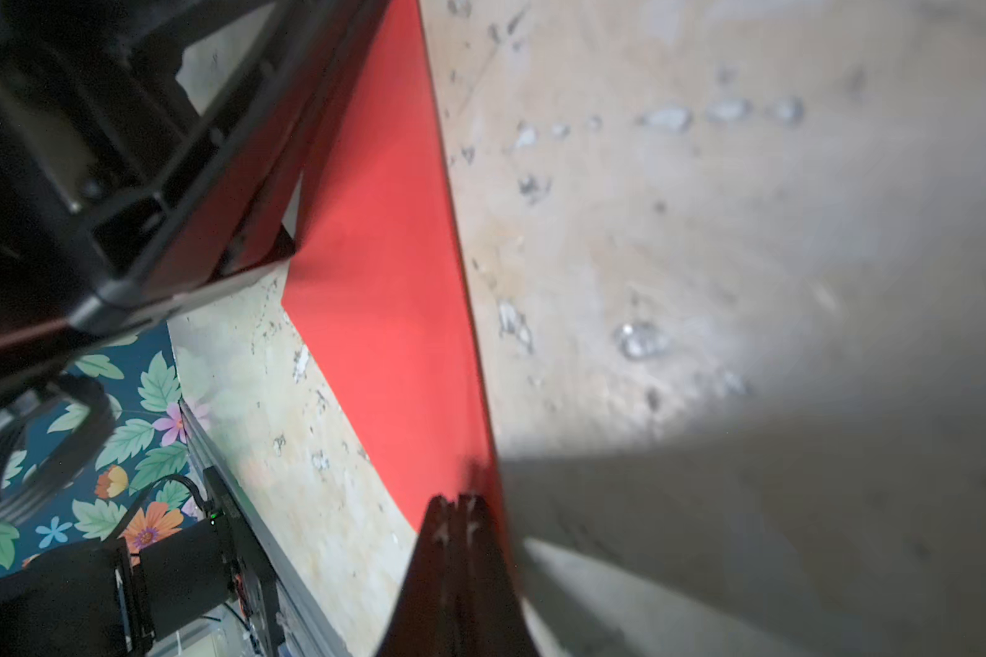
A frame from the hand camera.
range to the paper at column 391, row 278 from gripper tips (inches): 2.1
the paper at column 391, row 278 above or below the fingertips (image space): above
